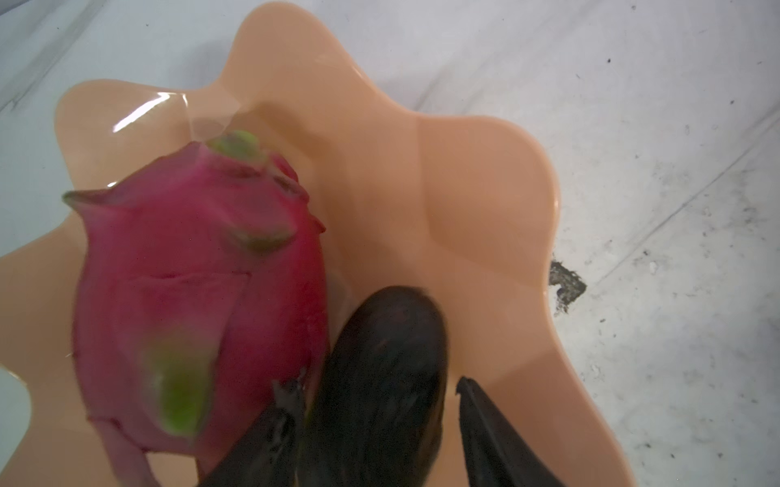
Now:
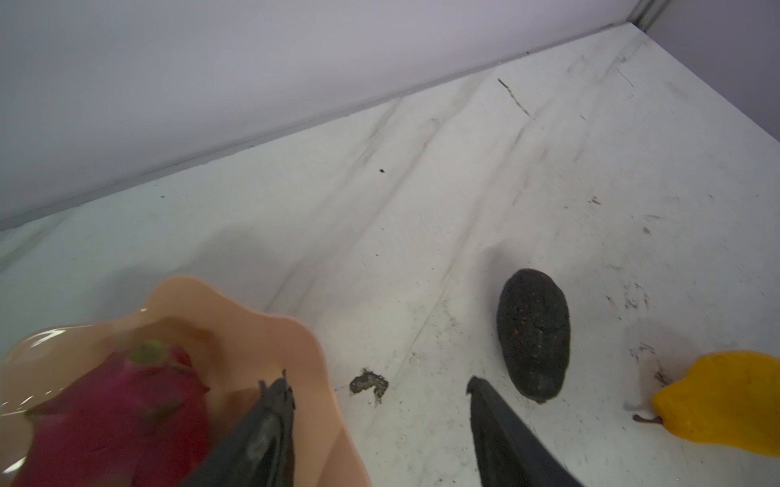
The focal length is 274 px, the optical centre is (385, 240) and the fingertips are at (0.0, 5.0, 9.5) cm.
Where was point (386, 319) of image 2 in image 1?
[603, 185]
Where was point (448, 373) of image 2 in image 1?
[710, 300]
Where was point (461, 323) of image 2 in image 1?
[767, 220]
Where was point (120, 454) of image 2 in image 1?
[201, 293]
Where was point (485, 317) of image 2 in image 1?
out of view
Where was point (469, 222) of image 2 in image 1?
out of view
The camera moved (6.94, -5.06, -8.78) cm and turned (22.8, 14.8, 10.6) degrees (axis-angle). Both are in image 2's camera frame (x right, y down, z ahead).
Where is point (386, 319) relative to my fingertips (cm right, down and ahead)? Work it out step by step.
Same point in image 1: (603, 185)
Lens distortion: small
Without the rotation = (603, 185) rotated by (-22.8, -14.8, -10.6) degrees = (500, 268)
Disparity in x = 500 - 386 = 114 px
Pixels from centre = 500 - 385 = 115 px
Depth = (focal length × move right - pixels from centre × move ahead) / disparity = (274 × 6.94 - 115 × (-8.78)) / 114 = (1901.56 - (-1009.7)) / 114 = 2911.26 / 114 = 25.5 cm
Right of the camera ≈ 0.1 cm
Down from the camera ≈ 7.0 cm
Offset = (right, down, depth) - fingertips = (0.1, 7.0, 25.5) - (0.0, 5.0, 9.5) = (0.1, 2.0, 16.0) cm
If I closed now, would that point be between the fingertips? no
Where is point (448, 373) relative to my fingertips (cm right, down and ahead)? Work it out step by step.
Same point in image 1: (710, 300)
Lens distortion: small
Without the rotation = (710, 300) rotated by (-22.8, -14.8, -10.6) degrees = (616, 348)
Disparity in x = 616 - 448 = 168 px
Pixels from centre = 616 - 385 = 231 px
Depth = (focal length × move right - pixels from centre × move ahead) / disparity = (274 × 6.94 - 231 × (-8.78)) / 168 = (1901.56 - (-2028.18)) / 168 = 3929.74 / 168 = 23.4 cm
Right of the camera ≈ 5.4 cm
Down from the camera ≈ 10.7 cm
Offset = (right, down, depth) - fingertips = (5.4, 10.7, 23.4) - (0.0, 5.0, 9.5) = (5.4, 5.7, 13.9) cm
If I closed now, would that point be between the fingertips? no
